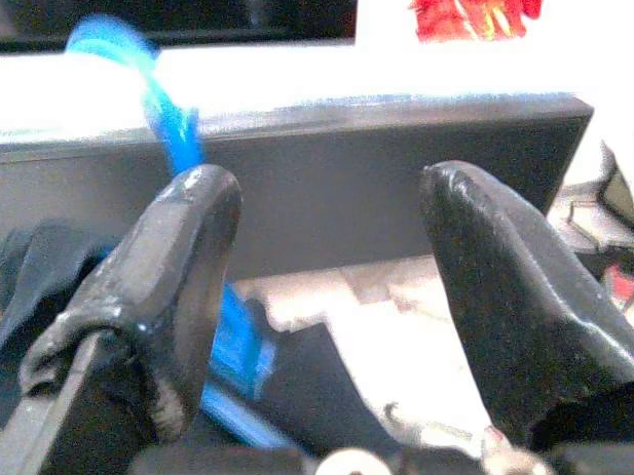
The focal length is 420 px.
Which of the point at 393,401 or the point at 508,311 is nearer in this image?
the point at 508,311

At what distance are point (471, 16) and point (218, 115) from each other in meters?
0.538

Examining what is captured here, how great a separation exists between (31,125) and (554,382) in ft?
2.548

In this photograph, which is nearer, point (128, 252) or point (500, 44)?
point (128, 252)

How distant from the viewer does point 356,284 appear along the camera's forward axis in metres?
1.148

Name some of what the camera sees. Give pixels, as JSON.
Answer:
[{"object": "blue hanger", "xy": [166, 122]}]

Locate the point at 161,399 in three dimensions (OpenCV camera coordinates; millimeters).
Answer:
(-23, 25, 63)

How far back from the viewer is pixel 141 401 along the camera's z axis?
6.3 centimetres

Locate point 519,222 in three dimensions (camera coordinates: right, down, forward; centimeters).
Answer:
(3.2, -0.2, 6.6)

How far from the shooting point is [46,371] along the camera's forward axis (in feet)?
0.199

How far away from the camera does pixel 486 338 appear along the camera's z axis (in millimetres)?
71

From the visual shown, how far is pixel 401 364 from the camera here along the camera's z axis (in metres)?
0.959

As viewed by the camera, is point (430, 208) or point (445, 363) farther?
point (445, 363)

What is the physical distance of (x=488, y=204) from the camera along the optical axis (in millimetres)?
70

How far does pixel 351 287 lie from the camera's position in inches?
44.78

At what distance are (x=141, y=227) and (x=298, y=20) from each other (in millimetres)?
867

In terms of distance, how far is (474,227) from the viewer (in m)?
0.072

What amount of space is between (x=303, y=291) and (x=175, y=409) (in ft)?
3.490
